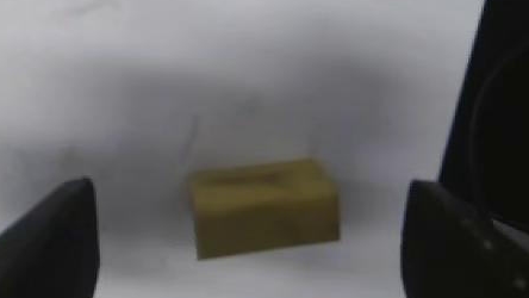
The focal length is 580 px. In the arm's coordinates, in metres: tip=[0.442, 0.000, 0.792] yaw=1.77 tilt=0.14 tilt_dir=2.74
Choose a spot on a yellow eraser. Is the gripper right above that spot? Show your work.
Yellow eraser: at (263, 206)
Going straight down, the gripper lands at: (242, 194)
Offset right in the image ≈ 0.005 m
Offset up in the image ≈ -0.002 m
Image right, in the arm's axes = (cos(yaw), sin(yaw)) = (cos(1.77), sin(1.77)) = (-0.198, 0.980)
Image up, in the arm's axes = (-sin(yaw), cos(yaw)) = (-0.980, -0.198)
Move = offset right · image right + offset up · image up = 0.005 · (-0.198, 0.980) + (-0.002) · (-0.980, -0.198) = (0.001, 0.005) m
Target = tip + move = (0.442, 0.000) + (0.001, 0.005) = (0.443, 0.005) m
Length of the move = √(0.001² + 0.005²) = 0.005 m
Lined up (within 0.02 m)? 0.005 < 0.02, so yes
